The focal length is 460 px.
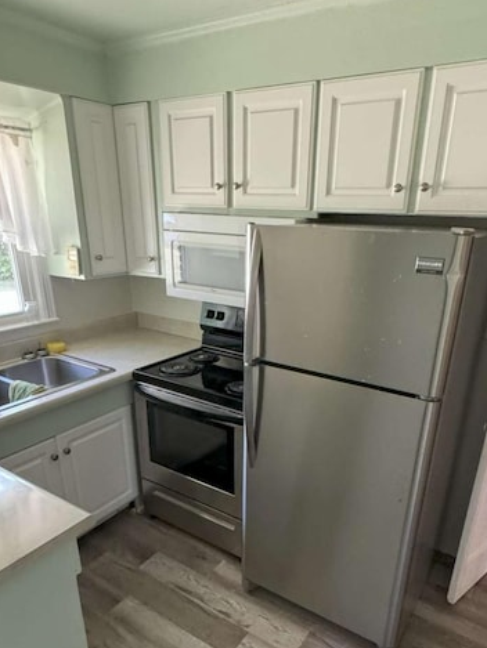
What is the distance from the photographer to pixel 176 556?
2.20 metres

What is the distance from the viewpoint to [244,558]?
1948mm

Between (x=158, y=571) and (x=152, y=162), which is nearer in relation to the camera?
(x=158, y=571)

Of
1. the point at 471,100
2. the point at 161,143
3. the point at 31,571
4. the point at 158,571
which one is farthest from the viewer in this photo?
the point at 161,143

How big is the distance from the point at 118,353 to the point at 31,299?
568 millimetres

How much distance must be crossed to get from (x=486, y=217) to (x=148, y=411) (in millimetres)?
1736

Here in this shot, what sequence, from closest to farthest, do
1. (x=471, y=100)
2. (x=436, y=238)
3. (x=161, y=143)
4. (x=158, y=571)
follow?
(x=436, y=238) → (x=471, y=100) → (x=158, y=571) → (x=161, y=143)

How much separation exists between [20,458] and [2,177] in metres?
1.44

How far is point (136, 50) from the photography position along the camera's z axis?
255 centimetres

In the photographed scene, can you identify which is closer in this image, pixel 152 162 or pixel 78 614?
pixel 78 614

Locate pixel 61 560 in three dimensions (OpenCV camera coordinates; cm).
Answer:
(-48, 64, 114)

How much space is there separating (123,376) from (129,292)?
101 centimetres

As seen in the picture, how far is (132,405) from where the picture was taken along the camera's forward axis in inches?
94.4

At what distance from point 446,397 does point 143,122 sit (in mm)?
2002

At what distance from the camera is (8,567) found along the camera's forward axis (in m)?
0.95

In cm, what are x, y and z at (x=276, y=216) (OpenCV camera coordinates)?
(15, -45, 221)

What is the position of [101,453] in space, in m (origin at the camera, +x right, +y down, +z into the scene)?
(-0.71, 0.67, 2.25)

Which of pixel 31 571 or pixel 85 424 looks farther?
pixel 85 424

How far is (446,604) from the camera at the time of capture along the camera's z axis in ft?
6.32

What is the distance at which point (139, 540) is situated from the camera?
2302 millimetres

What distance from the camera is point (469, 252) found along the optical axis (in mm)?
1383

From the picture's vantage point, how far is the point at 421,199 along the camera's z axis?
71.2 inches

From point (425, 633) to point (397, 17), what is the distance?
2.41m
